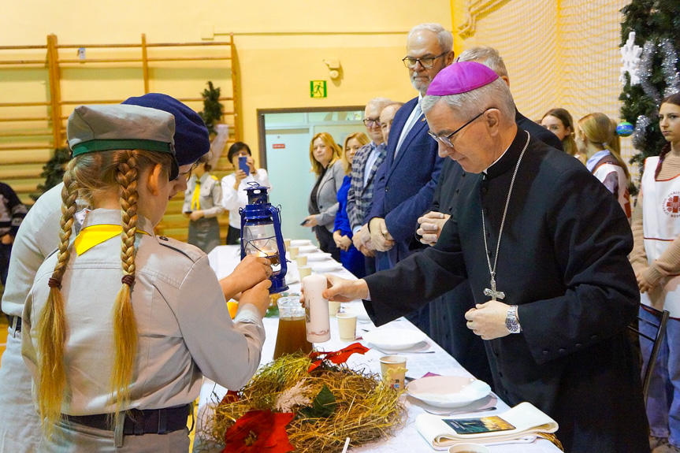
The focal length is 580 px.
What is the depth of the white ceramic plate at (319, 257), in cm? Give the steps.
Endpoints: (307, 258), (330, 254)
Physical size ≈ 17.8 cm
Size in the image = √((330 - 307)² + (258 - 254)²) = 23 px
Depth = focal length · physical size / size in the image = 580 · 17.8 / 23 = 448.9 cm
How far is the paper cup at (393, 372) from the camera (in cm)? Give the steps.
Endpoints: (394, 355), (395, 388)
Physical size ≈ 9.0 cm
Size in the image = √((395 - 394)² + (388 - 355)²) = 33 px
Depth = focal length · physical size / size in the image = 580 · 9.0 / 33 = 158.2 cm
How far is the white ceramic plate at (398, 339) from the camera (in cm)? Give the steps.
Endpoints: (363, 339), (426, 339)
Physical size ≈ 22.1 cm
Size in the image = 426 - 363 = 63 px
Depth = focal length · physical size / size in the image = 580 · 22.1 / 63 = 203.5 cm
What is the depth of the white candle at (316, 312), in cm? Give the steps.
Endpoints: (313, 274), (318, 343)
Physical size ≈ 19.5 cm
Size in the image = √((318 - 313)² + (343 - 274)²) = 69 px
Depth = focal length · physical size / size in the image = 580 · 19.5 / 69 = 163.9 cm
